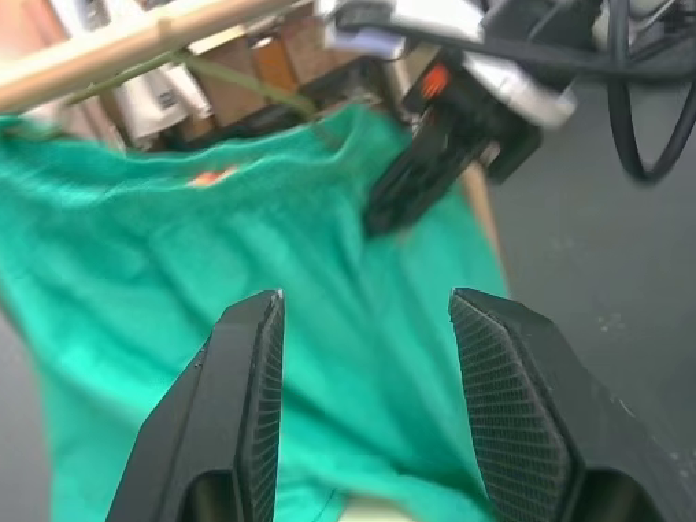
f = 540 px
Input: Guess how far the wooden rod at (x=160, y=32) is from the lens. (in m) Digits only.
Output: 0.295
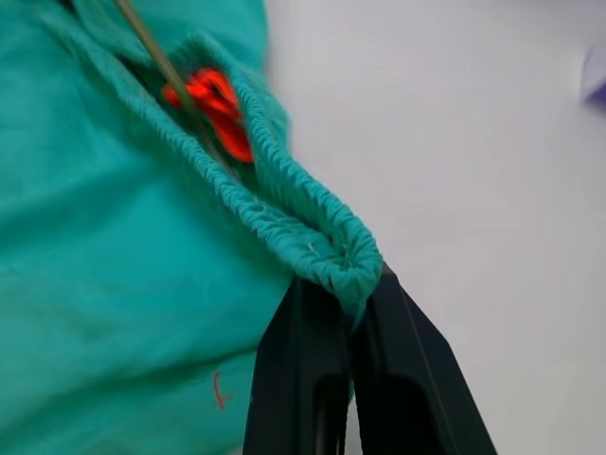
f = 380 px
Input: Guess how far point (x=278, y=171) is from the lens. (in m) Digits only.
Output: 0.097
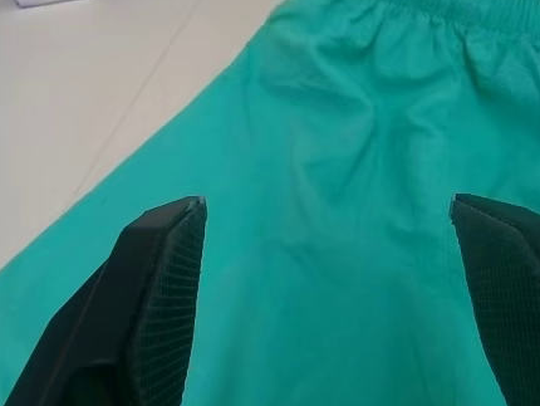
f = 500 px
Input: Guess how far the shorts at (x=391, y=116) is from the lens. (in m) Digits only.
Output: 0.234
